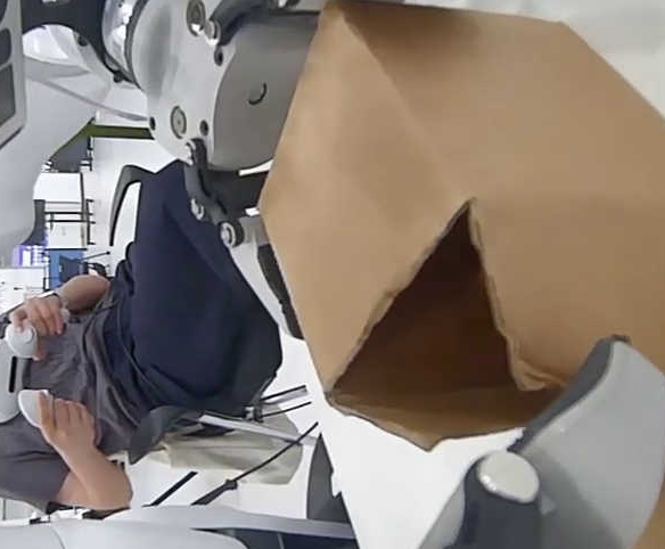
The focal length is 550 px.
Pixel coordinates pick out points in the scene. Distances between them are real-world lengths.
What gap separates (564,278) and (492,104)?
45 millimetres

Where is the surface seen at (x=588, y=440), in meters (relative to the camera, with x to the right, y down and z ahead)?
(0.036, 0.024, 0.082)

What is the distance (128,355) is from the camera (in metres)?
0.909

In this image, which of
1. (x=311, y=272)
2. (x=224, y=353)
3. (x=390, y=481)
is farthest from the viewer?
(x=224, y=353)

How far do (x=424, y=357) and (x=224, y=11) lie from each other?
4.53 inches

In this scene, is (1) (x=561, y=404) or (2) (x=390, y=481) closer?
(1) (x=561, y=404)

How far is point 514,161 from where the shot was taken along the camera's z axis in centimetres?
12.0

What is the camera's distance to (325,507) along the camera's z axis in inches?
33.62

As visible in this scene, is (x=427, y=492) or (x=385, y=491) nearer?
(x=427, y=492)

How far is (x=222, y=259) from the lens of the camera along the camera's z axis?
0.742m

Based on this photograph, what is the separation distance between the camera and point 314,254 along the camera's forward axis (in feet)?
0.516

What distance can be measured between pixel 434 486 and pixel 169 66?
212 millimetres

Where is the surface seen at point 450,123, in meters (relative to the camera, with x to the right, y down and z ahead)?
(0.024, -0.031, 0.122)

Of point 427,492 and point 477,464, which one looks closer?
point 477,464

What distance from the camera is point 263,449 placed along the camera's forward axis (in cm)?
109.4

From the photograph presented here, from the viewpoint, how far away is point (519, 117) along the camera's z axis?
5.19 inches

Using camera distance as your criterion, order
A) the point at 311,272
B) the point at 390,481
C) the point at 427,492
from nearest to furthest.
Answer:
the point at 311,272 < the point at 427,492 < the point at 390,481

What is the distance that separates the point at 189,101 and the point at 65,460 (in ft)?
3.039

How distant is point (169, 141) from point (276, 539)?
1.685ft

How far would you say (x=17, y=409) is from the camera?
0.918 metres

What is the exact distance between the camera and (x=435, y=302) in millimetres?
148

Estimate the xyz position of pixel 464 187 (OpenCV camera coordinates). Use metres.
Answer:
(0.024, -0.016, 0.109)

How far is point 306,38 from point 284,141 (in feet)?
0.113
